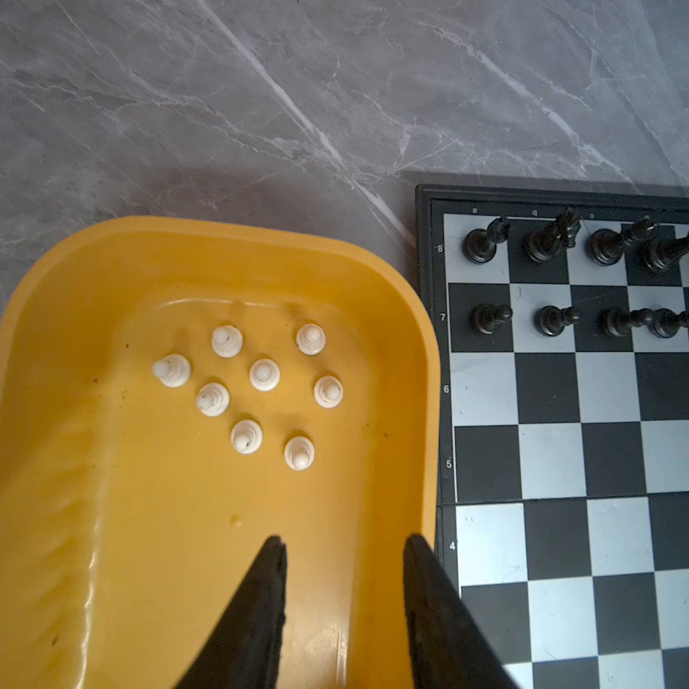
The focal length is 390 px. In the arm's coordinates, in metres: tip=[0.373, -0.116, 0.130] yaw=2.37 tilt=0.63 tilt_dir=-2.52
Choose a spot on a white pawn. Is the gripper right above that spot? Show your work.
White pawn: pixel (227, 340)
Spot straight below the gripper: (315, 475)
Gap right in the picture ≈ -0.046 m
Gap up in the picture ≈ 0.065 m
Picture right, in the arm's axes = (cos(yaw), sin(yaw)) = (cos(2.37), sin(2.37)) = (-0.717, 0.697)
Picture up, in the arm's axes = (-sin(yaw), cos(yaw)) = (-0.697, -0.717)
Move = gap right · picture right + gap up · picture up = -0.046 · (-0.717, 0.697) + 0.065 · (-0.697, -0.717) = (-0.012, -0.079) m
Goal = tip + move = (0.373, -0.116) + (-0.012, -0.079) = (0.361, -0.195) m
Distance to move = √((-0.012)² + (-0.079)²) = 0.080 m
Lined up (within 0.02 m)? 0.080 ≥ 0.02, so no
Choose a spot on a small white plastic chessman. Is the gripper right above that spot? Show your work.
Small white plastic chessman: pixel (173, 367)
Spot straight below the gripper: (315, 475)
Gap right in the picture ≈ -0.073 m
Gap up in the picture ≈ 0.052 m
Picture right, in the arm's axes = (cos(yaw), sin(yaw)) = (cos(2.37), sin(2.37)) = (-0.717, 0.697)
Picture up, in the arm's axes = (-sin(yaw), cos(yaw)) = (-0.697, -0.717)
Move = gap right · picture right + gap up · picture up = -0.073 · (-0.717, 0.697) + 0.052 · (-0.697, -0.717) = (0.016, -0.088) m
Goal = tip + move = (0.373, -0.116) + (0.016, -0.088) = (0.389, -0.204) m
Distance to move = √(0.016² + (-0.088)²) = 0.089 m
Lined up (within 0.02 m)? 0.089 ≥ 0.02, so no
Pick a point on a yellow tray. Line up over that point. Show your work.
Yellow tray: pixel (124, 515)
Spot straight below the gripper: (315, 475)
Gap right in the picture ≈ -0.094 m
Gap up in the picture ≈ -0.016 m
Picture right, in the arm's axes = (cos(yaw), sin(yaw)) = (cos(2.37), sin(2.37)) = (-0.717, 0.697)
Picture up, in the arm's axes = (-sin(yaw), cos(yaw)) = (-0.697, -0.717)
Move = gap right · picture right + gap up · picture up = -0.094 · (-0.717, 0.697) + (-0.016) · (-0.697, -0.717) = (0.079, -0.054) m
Goal = tip + move = (0.373, -0.116) + (0.079, -0.054) = (0.452, -0.170) m
Distance to move = √(0.079² + (-0.054)²) = 0.096 m
Lined up before the move (within 0.02 m)? 0.096 ≥ 0.02, so no
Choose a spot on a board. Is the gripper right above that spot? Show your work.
Board: pixel (675, 515)
Spot straight below the gripper: (315, 475)
Gap right in the picture ≈ 0.193 m
Gap up in the picture ≈ -0.022 m
Picture right, in the arm's axes = (cos(yaw), sin(yaw)) = (cos(2.37), sin(2.37)) = (-0.717, 0.697)
Picture up, in the arm's axes = (-sin(yaw), cos(yaw)) = (-0.697, -0.717)
Move = gap right · picture right + gap up · picture up = 0.193 · (-0.717, 0.697) + (-0.022) · (-0.697, -0.717) = (-0.123, 0.150) m
Goal = tip + move = (0.373, -0.116) + (-0.123, 0.150) = (0.250, 0.034) m
Distance to move = √((-0.123)² + 0.150²) = 0.194 m
Lined up (within 0.02 m)? 0.194 ≥ 0.02, so no
